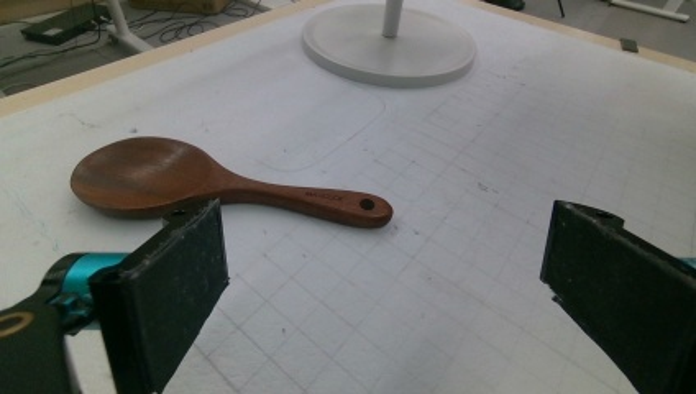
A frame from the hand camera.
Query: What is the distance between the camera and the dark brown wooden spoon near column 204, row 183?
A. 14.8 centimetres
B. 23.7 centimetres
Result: B.
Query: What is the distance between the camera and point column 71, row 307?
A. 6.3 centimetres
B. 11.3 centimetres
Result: A.
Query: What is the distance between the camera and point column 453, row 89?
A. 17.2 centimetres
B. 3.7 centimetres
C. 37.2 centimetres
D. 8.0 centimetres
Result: C.
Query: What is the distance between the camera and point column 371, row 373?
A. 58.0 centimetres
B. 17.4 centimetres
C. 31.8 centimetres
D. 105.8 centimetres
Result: B.
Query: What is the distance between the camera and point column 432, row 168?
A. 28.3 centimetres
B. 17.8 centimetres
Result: A.
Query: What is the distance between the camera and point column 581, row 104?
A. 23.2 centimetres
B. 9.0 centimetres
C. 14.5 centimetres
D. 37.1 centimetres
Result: D.
